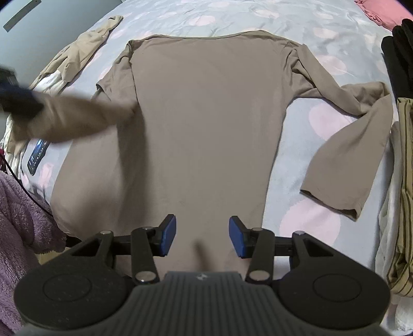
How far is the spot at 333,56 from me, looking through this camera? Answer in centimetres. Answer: 27.2 cm from the camera.
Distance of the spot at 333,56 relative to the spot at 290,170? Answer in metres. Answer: It comes to 0.289 m.
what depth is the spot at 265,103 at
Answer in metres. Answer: I'd say 0.256 m.
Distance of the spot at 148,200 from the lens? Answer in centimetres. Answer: I'd estimate 24.8 cm.
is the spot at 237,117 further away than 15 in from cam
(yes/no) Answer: No
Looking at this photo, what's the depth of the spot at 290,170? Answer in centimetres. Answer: 21.8 cm from the camera.
